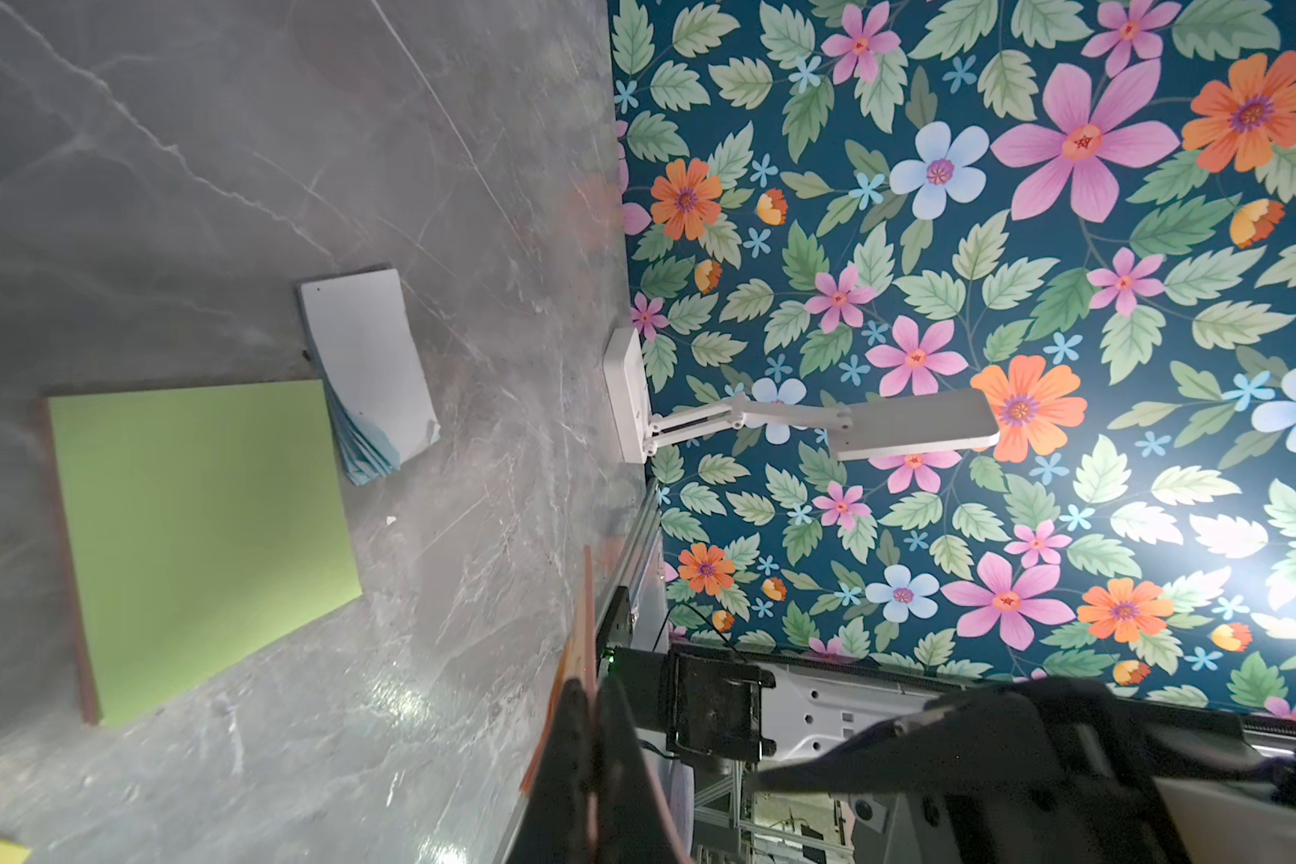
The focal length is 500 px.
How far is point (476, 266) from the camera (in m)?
0.29
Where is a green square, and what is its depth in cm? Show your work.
Pixel: (213, 556)
Opposite edges: (184, 389), (230, 665)
Span in the image = sqrt((230 - 184)**2 + (665 - 389)**2) = 280 px
Real span ~ 7.9 cm
Distance from the camera = focal length * real span / span in the image = 500 * 7.9 / 280 = 14.1 cm
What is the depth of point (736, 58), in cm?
55.7
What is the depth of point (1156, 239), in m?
0.50
